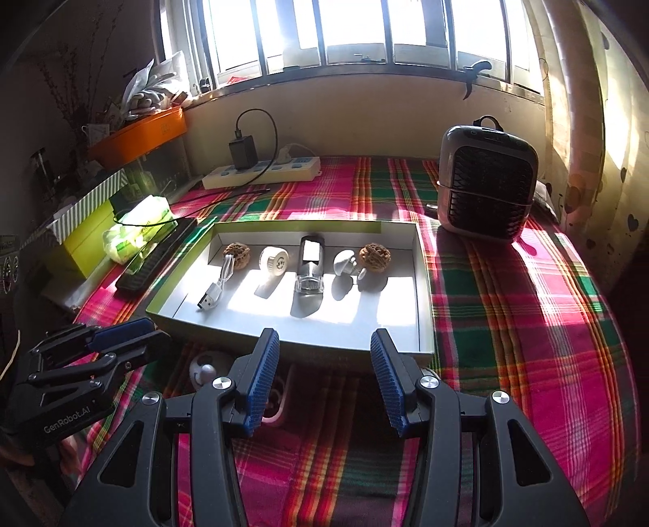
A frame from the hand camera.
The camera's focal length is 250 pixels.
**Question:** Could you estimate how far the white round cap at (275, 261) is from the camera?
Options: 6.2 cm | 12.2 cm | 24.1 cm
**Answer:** 24.1 cm

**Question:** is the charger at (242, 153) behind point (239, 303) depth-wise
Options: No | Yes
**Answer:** Yes

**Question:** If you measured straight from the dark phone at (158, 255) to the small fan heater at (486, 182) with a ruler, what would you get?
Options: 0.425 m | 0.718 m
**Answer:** 0.425 m

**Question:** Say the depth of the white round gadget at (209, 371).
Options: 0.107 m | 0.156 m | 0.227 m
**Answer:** 0.156 m

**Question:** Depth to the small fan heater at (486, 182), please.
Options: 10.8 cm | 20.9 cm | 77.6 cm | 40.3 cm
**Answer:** 20.9 cm

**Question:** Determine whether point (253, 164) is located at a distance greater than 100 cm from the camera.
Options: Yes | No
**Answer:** No

